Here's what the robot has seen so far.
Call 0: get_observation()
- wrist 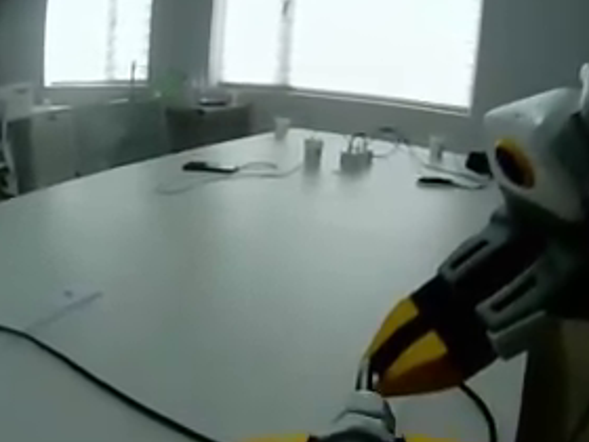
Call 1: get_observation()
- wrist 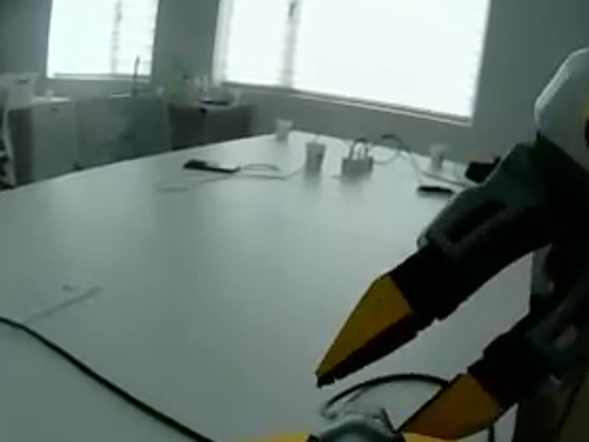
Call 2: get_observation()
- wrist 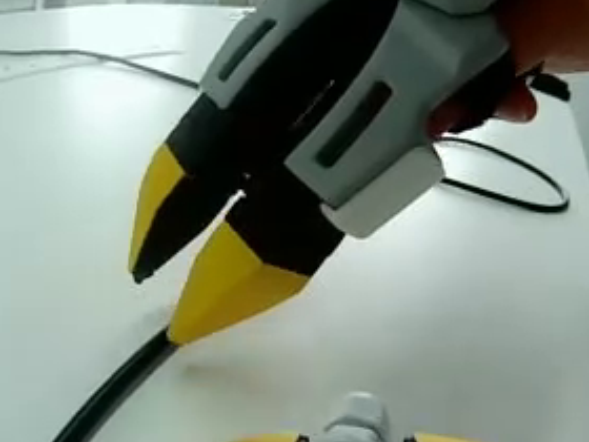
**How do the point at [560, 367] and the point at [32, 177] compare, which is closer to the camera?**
point at [560, 367]

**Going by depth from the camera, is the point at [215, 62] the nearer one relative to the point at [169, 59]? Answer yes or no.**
Yes.

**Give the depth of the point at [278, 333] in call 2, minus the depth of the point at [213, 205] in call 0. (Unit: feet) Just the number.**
-3

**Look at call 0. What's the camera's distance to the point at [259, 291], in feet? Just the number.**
2

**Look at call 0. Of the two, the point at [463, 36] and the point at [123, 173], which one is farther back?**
point at [463, 36]

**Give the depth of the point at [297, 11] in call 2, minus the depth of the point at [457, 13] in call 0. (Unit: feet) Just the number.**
-7

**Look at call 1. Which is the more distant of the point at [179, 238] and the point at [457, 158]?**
point at [457, 158]

